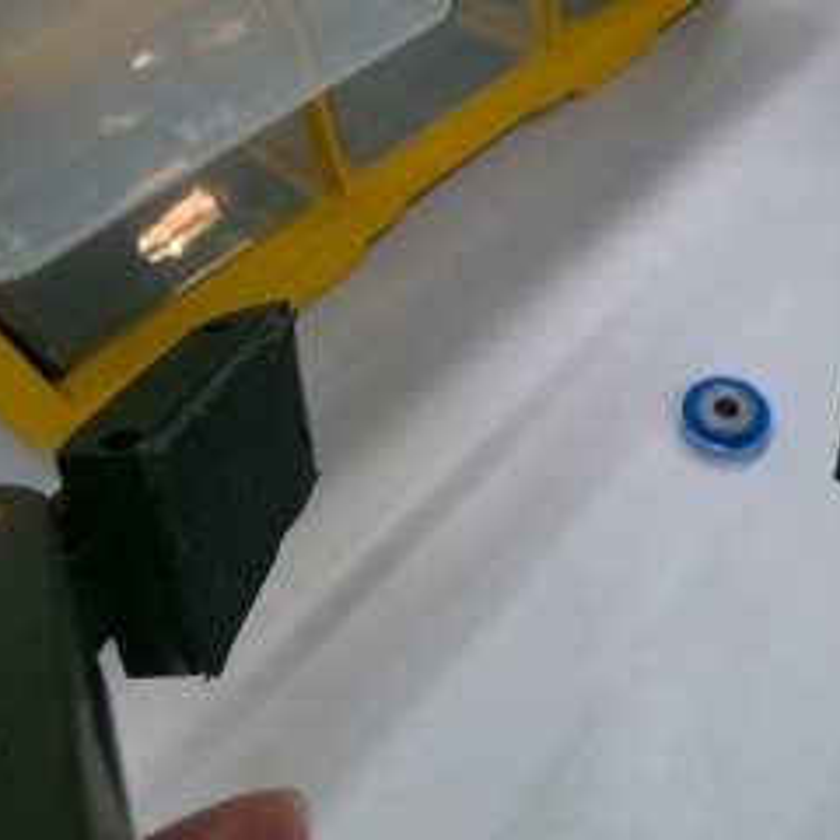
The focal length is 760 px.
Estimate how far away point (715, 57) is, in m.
0.37
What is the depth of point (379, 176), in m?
0.29
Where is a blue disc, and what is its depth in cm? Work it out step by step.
Pixel: (726, 411)
Edge pixels: (684, 416), (768, 416)
Span in the image = 768 - 684 = 84 px
Actual span ~ 2.7 cm
Depth = focal length * actual span / span in the image = 760 * 2.7 / 84 = 24.4 cm
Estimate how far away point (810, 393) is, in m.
0.25
